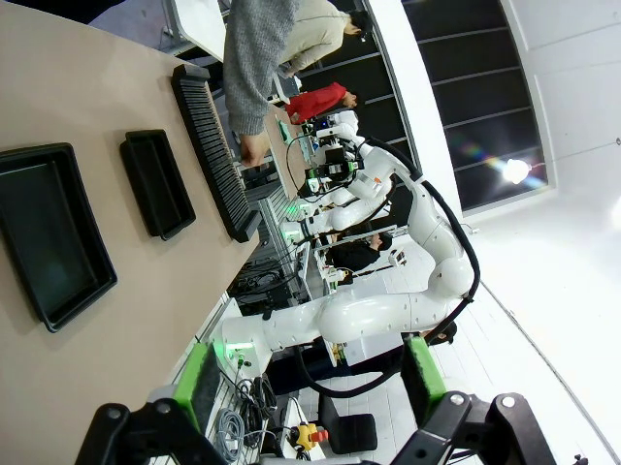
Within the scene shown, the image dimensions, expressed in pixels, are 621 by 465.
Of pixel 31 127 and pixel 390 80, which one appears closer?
pixel 31 127

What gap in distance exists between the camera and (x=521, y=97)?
4.428 meters

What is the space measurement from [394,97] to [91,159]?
16.392 ft

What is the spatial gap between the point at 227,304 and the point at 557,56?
200.99 inches

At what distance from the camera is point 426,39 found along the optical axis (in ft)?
14.300

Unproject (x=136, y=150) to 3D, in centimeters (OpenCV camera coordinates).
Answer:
(-30.6, -15.2, 54.9)

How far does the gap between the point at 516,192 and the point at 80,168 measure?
5.808 m

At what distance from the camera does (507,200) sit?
4944mm

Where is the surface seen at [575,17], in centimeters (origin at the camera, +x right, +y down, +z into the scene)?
(331.2, -275.1, 279.4)

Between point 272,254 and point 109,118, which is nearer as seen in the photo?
point 109,118

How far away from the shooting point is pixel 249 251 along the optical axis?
3.365 feet

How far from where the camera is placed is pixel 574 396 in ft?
6.121

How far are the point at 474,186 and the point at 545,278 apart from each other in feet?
7.109

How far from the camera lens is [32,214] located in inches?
11.87

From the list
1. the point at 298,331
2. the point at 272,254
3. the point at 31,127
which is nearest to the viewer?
the point at 31,127

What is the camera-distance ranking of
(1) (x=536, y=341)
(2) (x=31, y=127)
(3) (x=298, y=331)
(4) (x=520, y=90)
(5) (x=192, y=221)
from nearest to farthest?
(2) (x=31, y=127), (5) (x=192, y=221), (3) (x=298, y=331), (1) (x=536, y=341), (4) (x=520, y=90)

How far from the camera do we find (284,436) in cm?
109.3

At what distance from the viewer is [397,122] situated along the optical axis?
491.9cm

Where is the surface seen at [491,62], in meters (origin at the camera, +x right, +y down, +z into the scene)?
(2.722, -2.645, 4.338)

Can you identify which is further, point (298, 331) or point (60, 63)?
point (298, 331)

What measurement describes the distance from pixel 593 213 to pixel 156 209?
506.8 cm

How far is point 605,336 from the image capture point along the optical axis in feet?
6.980

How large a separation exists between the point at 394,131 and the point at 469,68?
1546mm
